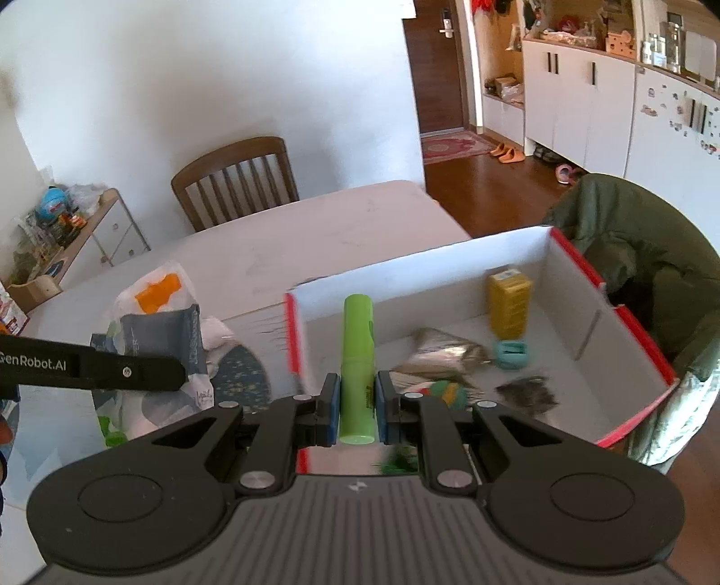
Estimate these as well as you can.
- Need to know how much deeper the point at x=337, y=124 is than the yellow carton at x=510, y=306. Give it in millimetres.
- 883 millimeters
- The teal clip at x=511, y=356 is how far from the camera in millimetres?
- 313 millimeters
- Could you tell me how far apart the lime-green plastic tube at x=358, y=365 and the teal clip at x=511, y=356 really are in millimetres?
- 229 millimeters
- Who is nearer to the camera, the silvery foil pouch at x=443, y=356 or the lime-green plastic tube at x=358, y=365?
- the lime-green plastic tube
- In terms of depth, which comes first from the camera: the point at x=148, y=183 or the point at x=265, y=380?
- the point at x=265, y=380
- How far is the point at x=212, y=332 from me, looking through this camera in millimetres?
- 423 millimeters
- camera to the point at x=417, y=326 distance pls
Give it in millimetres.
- 369 millimeters
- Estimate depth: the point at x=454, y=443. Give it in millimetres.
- 69 millimeters
